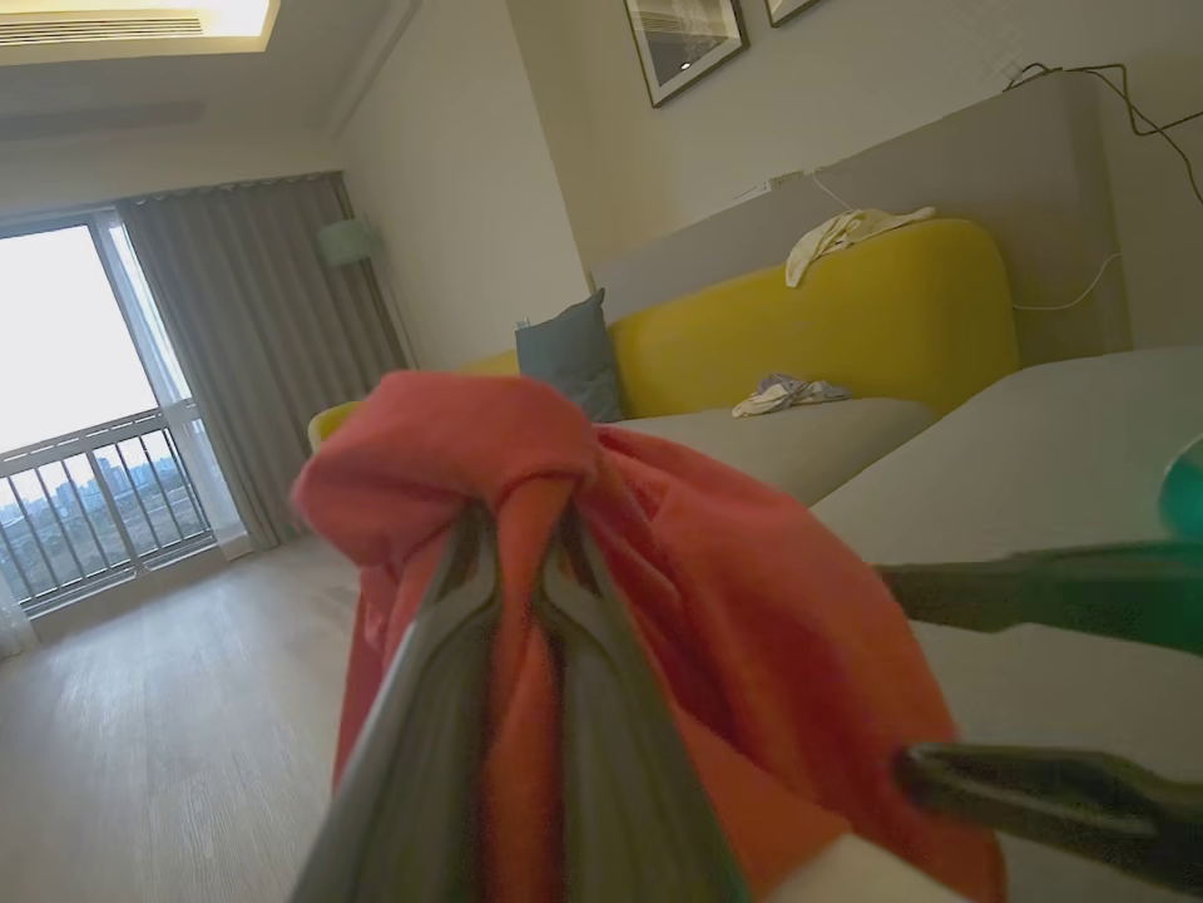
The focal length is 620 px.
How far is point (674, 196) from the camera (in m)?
2.341
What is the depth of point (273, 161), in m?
3.510
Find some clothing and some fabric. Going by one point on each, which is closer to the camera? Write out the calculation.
Clothing: at (783, 390), depth ≈ 136.0 cm
Fabric: at (276, 321), depth ≈ 353.7 cm
Depths: 136.0 < 353.7
Closer: clothing
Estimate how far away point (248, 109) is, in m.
3.308
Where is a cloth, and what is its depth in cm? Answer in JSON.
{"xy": [850, 227], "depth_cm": 139.9}
